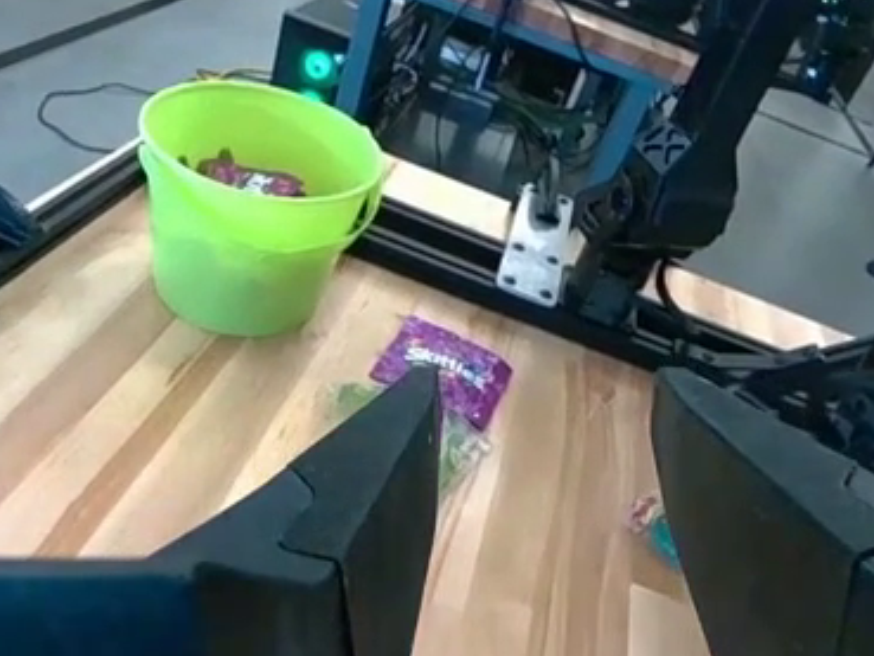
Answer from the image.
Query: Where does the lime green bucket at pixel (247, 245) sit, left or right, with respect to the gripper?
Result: left
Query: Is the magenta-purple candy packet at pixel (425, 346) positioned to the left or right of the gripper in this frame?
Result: left
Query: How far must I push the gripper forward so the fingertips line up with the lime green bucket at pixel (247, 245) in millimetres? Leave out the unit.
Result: 309
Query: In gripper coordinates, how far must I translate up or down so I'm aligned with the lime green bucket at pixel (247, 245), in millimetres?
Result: down 75
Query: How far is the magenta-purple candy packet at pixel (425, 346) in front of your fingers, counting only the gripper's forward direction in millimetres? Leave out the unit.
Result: 388
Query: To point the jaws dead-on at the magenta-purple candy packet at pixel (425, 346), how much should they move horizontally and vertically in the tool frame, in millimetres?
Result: left 54, down 174
